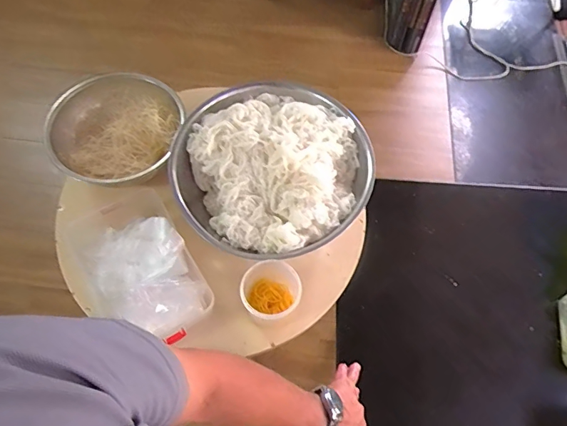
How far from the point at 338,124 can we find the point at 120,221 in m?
0.432

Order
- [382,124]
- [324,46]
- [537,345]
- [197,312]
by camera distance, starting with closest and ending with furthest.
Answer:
[197,312] → [537,345] → [382,124] → [324,46]

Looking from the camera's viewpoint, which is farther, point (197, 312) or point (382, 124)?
point (382, 124)

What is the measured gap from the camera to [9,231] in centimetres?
145.4

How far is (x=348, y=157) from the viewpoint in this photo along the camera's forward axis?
2.627 feet

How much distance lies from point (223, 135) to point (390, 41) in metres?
1.389

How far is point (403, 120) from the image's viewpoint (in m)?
1.727

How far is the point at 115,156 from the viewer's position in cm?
79.0

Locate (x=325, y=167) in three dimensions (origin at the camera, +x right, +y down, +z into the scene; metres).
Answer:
(0.075, -0.081, 0.763)

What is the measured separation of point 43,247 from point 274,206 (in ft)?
3.544

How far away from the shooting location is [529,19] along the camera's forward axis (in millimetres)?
2071

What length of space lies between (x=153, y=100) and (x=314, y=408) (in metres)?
0.617

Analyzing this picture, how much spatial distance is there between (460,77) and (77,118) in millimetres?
1709

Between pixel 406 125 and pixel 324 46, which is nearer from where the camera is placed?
pixel 406 125

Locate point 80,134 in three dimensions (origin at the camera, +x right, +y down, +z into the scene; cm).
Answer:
(-38.3, -14.8, 81.2)

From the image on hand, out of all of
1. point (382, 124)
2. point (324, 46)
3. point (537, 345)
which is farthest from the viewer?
point (324, 46)

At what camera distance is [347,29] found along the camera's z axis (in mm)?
1942

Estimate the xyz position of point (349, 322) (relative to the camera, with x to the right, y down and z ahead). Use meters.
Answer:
(0.120, 0.199, 0.780)

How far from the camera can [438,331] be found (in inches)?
31.00

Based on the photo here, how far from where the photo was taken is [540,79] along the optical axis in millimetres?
1788

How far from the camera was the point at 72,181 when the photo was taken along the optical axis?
78.5 centimetres

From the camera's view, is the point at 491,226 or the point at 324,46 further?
the point at 324,46

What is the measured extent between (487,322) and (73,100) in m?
0.870
